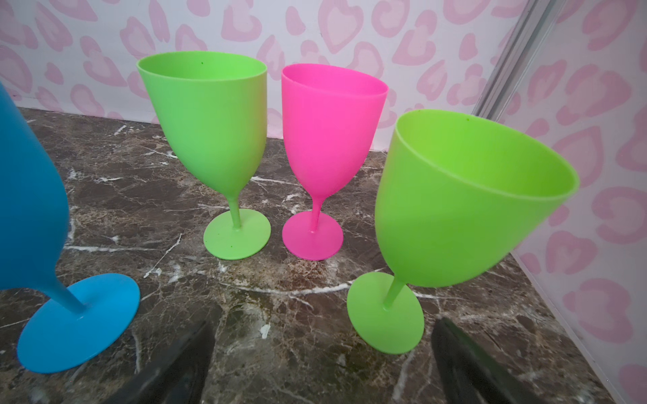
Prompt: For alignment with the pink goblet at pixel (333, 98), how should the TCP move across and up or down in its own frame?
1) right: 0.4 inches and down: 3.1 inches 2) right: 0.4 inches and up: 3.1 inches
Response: 2

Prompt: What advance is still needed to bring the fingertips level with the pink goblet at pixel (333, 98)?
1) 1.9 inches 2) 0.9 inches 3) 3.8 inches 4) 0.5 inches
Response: 3

